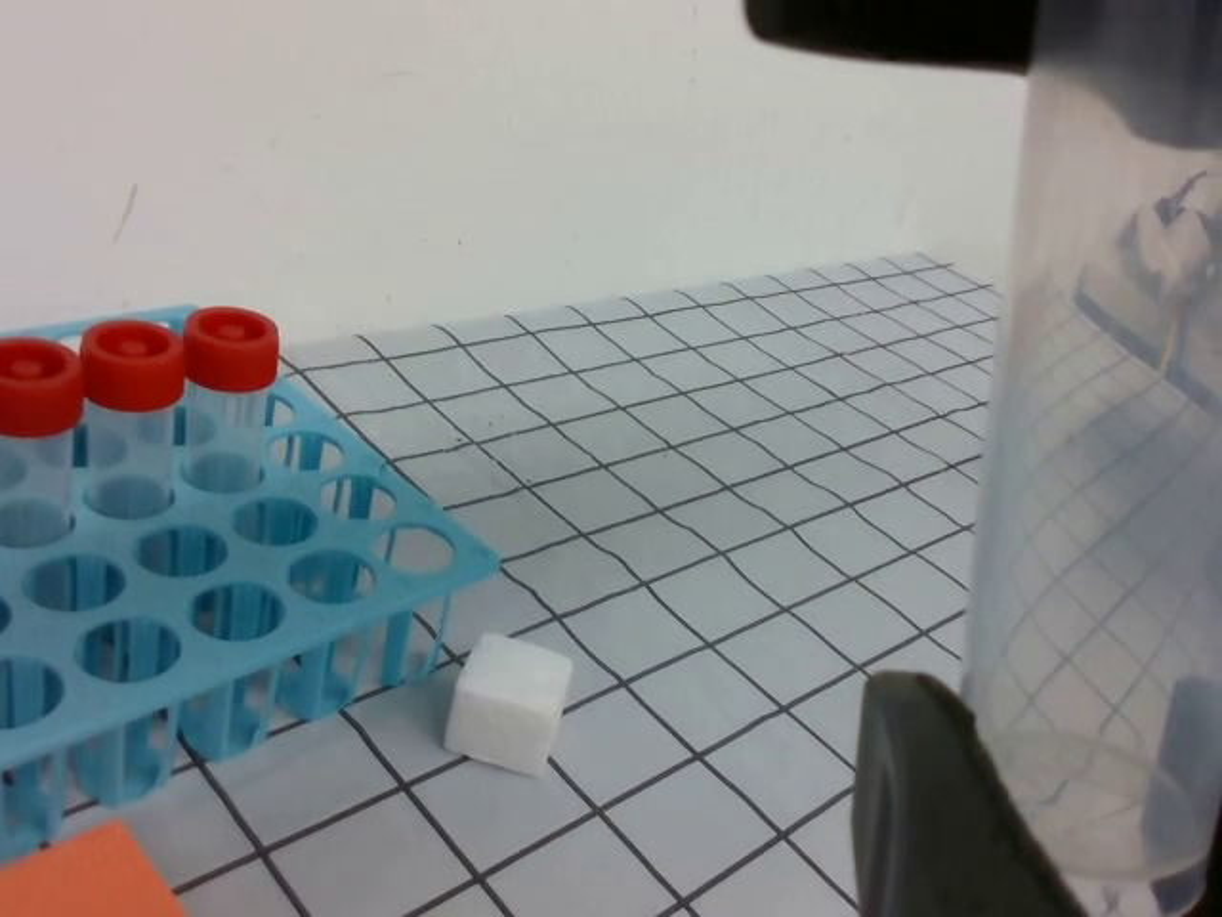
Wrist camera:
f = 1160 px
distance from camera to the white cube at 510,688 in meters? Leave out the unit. 0.385
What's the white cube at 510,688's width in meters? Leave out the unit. 0.036
